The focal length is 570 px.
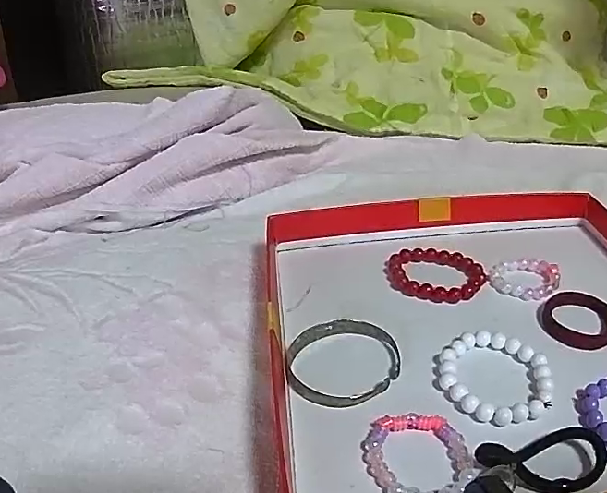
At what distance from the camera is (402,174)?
564 mm

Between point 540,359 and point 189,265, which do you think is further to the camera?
point 189,265

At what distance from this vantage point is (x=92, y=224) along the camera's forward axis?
540 mm

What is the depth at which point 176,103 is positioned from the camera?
0.57 metres

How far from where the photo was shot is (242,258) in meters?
0.43

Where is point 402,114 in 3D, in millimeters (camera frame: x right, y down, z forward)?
(127, -170, 704)

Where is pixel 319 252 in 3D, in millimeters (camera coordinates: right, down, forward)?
(11, 4, 408)

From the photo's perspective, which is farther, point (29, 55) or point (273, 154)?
point (29, 55)

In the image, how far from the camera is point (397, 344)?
31.4cm

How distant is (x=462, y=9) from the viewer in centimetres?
77.8

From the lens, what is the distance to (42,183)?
524mm

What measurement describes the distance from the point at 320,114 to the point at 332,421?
49.1cm

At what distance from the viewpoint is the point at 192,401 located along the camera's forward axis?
0.959 ft

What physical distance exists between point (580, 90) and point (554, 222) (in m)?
0.45

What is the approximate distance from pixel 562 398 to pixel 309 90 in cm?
57.7

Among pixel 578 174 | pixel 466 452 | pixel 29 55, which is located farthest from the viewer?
pixel 29 55

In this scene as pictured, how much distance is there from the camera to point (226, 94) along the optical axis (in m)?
0.57

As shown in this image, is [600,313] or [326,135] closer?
[600,313]

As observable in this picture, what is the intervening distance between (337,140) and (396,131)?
8.8 cm

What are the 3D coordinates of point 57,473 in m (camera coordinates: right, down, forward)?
(-0.122, 0.112, 0.246)

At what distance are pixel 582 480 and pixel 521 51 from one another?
28.27 inches

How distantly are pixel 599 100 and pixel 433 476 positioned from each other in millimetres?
720

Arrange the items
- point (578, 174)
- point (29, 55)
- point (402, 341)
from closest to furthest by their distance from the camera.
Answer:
point (402, 341)
point (578, 174)
point (29, 55)
